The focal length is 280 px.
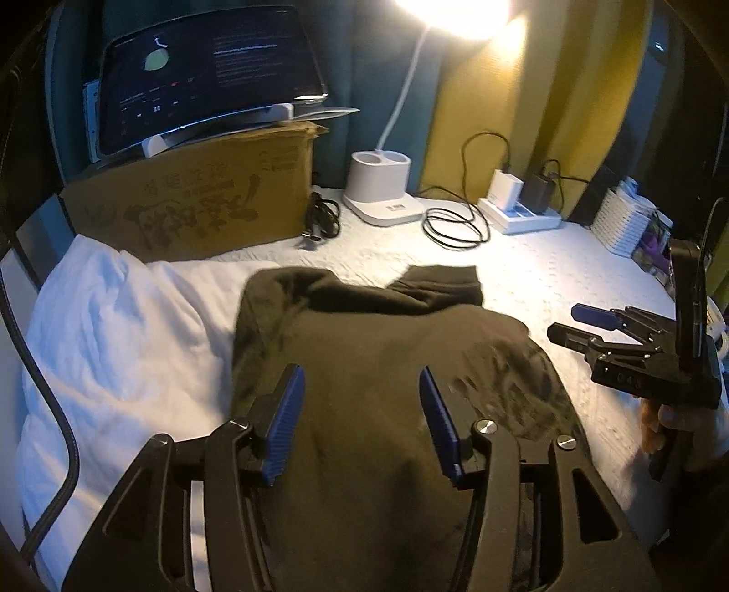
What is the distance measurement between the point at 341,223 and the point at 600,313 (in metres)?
0.319

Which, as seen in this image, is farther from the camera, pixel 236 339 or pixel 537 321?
pixel 537 321

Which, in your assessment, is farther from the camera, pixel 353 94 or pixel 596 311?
pixel 353 94

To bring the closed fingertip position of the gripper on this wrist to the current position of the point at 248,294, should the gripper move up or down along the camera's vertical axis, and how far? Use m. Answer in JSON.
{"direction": "up", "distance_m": 0.040}

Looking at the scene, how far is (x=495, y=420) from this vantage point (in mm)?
153

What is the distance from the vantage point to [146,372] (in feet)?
0.445

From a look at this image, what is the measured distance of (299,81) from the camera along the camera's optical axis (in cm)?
22.3

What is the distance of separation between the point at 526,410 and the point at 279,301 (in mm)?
186

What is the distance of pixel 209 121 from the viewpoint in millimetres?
192

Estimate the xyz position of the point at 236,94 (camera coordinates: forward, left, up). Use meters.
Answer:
(0.196, 0.123, 0.202)

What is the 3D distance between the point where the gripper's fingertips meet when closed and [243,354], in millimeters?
73

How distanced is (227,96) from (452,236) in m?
0.321

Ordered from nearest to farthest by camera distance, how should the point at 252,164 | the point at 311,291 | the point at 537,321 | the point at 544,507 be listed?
1. the point at 544,507
2. the point at 311,291
3. the point at 252,164
4. the point at 537,321

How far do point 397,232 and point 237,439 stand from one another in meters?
0.320

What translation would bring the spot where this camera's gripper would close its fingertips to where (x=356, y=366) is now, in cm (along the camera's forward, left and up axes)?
(3.9, 0.3, -0.5)

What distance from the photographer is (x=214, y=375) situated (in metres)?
0.165

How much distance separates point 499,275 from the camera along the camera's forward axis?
1.039 ft

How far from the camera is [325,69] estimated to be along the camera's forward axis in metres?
0.245

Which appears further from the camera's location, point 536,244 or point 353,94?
point 536,244

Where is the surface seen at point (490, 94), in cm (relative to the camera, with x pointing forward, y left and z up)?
(27.3, -17.4, 28.3)

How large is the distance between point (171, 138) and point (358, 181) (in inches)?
9.44

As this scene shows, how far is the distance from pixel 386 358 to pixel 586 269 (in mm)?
412

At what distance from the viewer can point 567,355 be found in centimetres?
24.5

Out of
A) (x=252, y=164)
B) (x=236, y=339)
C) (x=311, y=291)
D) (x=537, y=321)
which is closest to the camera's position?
(x=236, y=339)

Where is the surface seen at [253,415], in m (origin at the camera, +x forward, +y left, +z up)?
(0.082, 0.036, -0.037)

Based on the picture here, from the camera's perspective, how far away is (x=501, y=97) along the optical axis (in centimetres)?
27.1

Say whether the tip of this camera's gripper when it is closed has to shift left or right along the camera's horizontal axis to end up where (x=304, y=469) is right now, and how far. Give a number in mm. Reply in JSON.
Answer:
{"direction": "left", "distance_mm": 30}
